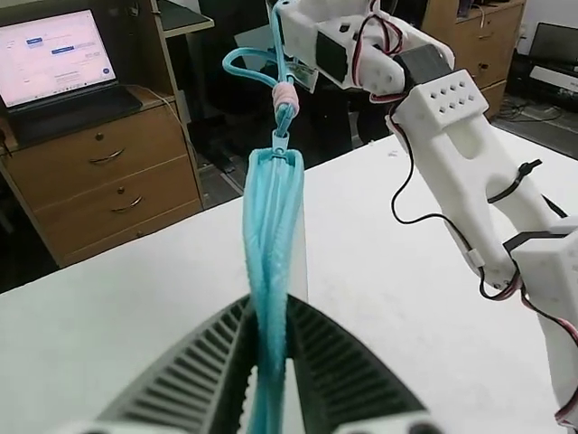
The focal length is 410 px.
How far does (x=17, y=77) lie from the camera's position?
1.441m

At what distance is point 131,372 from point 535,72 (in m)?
3.245

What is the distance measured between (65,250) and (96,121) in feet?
1.780

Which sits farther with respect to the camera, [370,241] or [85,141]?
[85,141]

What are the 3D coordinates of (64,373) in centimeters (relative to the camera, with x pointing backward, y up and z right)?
(-52.0, -19.8, -28.5)

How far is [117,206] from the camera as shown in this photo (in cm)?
165.9

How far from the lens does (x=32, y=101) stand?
1.507 metres

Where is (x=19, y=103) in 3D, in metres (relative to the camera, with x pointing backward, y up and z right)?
(-1.484, 0.416, -0.980)

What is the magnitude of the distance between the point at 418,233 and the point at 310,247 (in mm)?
182

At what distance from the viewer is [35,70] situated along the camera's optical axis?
1460 mm

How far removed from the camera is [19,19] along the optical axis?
1.381m

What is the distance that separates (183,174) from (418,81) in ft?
5.020

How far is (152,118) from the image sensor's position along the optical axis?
5.127 feet

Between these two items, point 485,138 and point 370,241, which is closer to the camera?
point 485,138

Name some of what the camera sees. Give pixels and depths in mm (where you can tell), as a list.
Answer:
- blue band (272, 208)
- laptop (59, 54): 1476 mm
- blue pull strap (242, 61)

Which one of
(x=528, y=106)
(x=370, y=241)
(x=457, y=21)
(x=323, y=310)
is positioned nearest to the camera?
(x=323, y=310)

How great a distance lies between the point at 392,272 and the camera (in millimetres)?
611

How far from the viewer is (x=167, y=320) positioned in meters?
0.578
